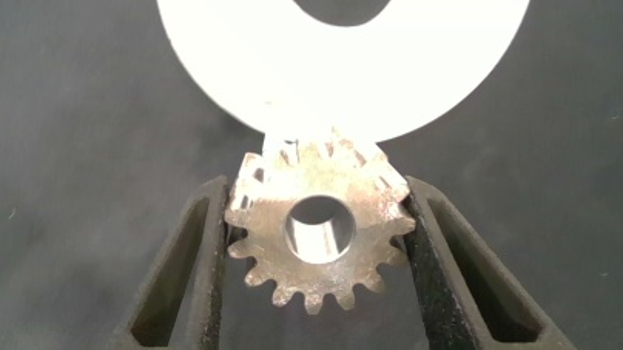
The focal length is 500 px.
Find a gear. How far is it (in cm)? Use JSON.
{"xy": [319, 191], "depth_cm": 10.7}
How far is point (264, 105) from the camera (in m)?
0.199
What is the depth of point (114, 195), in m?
0.215
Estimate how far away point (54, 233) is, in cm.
22.0
